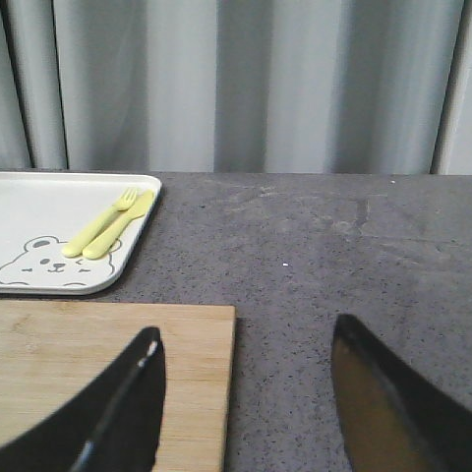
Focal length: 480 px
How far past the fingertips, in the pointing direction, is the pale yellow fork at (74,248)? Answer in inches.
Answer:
14.5 in
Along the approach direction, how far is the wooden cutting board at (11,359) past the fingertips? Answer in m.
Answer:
0.201 m
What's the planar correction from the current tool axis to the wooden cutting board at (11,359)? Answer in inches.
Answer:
left by 6.8 in, down by 5.8 in
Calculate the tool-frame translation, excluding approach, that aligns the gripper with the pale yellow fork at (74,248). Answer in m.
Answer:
left by 0.182 m, down by 0.130 m
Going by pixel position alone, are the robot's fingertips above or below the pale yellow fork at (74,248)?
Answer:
below
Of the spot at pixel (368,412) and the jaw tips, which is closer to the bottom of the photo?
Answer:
the spot at pixel (368,412)
